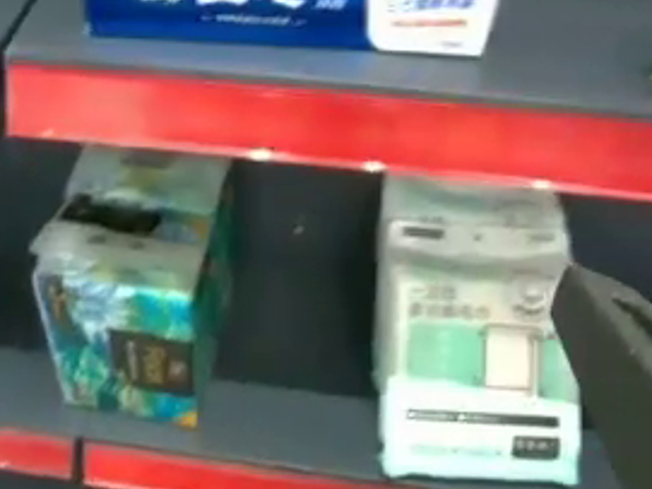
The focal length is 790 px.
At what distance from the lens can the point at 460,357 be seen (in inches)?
28.71

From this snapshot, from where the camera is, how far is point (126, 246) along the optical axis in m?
0.613

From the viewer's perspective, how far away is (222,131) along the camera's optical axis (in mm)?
444

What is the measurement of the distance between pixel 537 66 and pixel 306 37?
0.130 meters

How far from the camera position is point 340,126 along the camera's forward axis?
444 mm

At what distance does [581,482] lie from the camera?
0.737 meters

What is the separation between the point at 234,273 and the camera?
2.880 ft

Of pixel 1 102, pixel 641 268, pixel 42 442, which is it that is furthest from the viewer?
pixel 641 268

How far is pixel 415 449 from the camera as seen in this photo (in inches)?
27.66

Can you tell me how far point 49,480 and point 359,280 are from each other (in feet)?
1.696

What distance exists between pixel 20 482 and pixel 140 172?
564mm

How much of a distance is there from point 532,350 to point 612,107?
33.9cm

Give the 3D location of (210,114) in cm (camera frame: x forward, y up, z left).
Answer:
(44.1, 7.1, 6.4)

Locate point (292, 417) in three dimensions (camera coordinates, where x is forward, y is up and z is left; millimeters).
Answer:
(748, -167, 31)

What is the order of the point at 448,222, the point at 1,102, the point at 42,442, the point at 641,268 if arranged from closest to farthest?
the point at 1,102 < the point at 42,442 < the point at 448,222 < the point at 641,268

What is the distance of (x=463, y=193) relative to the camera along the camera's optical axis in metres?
0.813

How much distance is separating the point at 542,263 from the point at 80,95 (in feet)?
1.597

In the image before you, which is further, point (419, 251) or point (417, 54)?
point (419, 251)

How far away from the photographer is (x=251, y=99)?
17.31 inches

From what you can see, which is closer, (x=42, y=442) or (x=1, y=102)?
(x=1, y=102)

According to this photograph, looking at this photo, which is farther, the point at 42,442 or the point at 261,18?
the point at 42,442

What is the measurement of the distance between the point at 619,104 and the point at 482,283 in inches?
12.51

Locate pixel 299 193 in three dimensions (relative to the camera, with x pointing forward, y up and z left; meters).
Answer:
(0.872, 0.053, 0.029)
